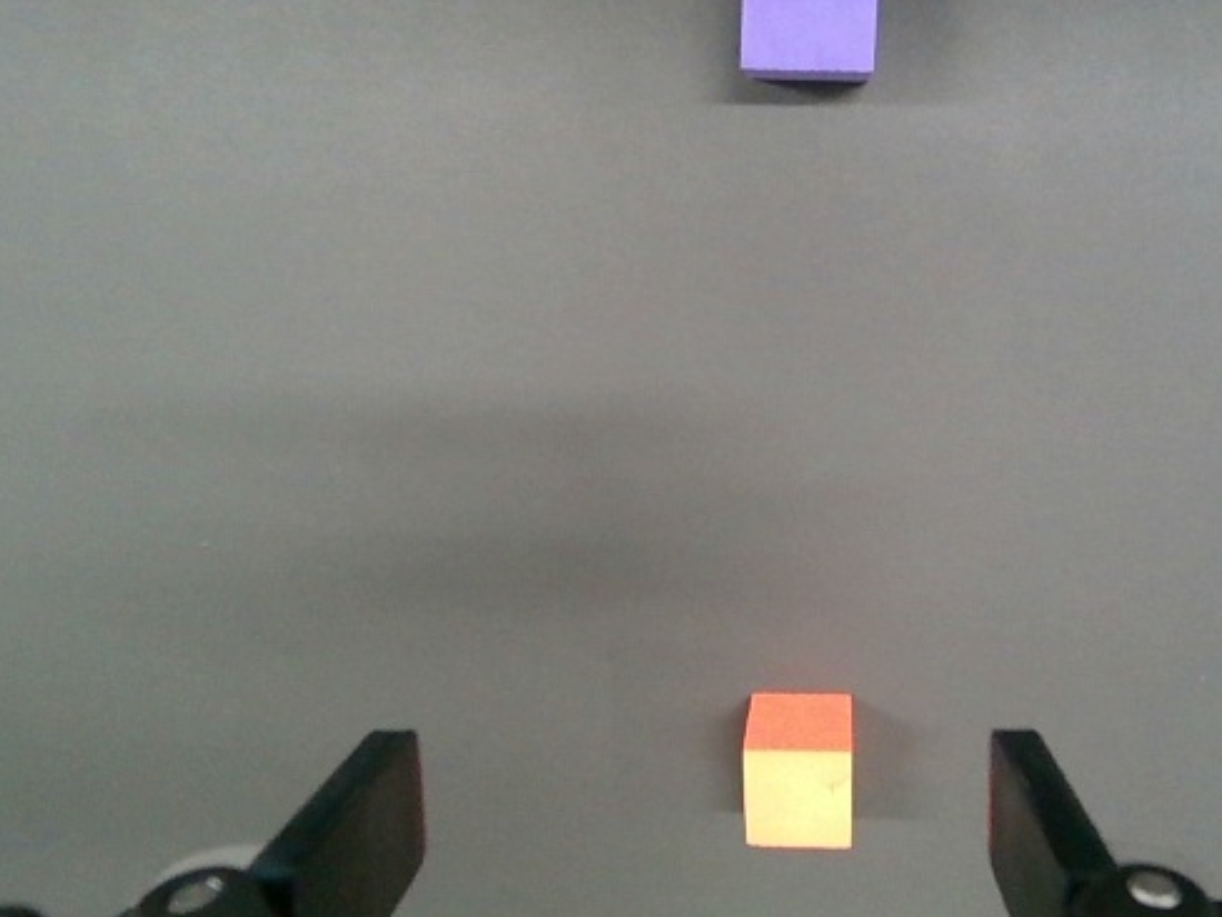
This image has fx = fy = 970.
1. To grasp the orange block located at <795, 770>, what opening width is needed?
Approximately 2.5 inches
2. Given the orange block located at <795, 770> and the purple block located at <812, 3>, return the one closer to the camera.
The purple block
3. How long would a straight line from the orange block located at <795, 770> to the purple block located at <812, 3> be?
Approximately 15.5 inches
